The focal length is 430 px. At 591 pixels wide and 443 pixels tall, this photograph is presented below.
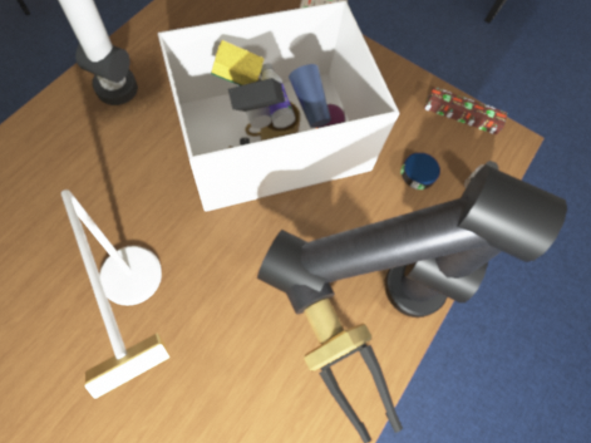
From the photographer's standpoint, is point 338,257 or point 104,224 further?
point 104,224

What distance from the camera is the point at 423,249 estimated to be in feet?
2.001

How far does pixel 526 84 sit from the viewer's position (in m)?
2.272

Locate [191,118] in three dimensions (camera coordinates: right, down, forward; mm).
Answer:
(-252, -249, 1034)

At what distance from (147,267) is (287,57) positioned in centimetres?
58.0

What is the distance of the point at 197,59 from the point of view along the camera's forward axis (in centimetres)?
93.6

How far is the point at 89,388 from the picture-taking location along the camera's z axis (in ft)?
1.564

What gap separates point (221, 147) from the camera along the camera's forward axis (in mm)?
1009

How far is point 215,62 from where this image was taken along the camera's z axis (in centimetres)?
84.9

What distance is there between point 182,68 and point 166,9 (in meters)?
0.341

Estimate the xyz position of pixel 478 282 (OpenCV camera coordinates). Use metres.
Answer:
(0.302, 0.101, 0.708)

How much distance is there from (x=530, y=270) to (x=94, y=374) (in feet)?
6.113

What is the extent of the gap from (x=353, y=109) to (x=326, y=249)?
1.546 feet

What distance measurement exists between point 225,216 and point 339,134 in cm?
31.1

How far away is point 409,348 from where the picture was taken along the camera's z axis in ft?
2.845

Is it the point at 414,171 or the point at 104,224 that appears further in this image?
the point at 414,171

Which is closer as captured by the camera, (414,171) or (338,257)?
(338,257)

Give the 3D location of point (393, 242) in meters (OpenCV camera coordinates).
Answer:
(0.142, 0.031, 0.624)

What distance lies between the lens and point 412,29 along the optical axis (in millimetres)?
2363

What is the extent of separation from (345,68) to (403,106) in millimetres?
197

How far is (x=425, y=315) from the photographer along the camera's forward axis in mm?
870
